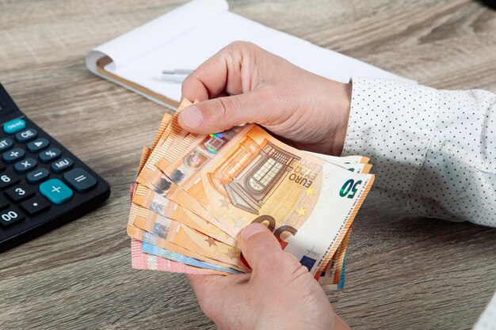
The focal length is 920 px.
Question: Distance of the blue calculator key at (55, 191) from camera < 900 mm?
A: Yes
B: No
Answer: A

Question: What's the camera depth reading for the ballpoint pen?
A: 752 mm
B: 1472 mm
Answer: A

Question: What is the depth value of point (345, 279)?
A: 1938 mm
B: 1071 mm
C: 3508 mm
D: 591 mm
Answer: D

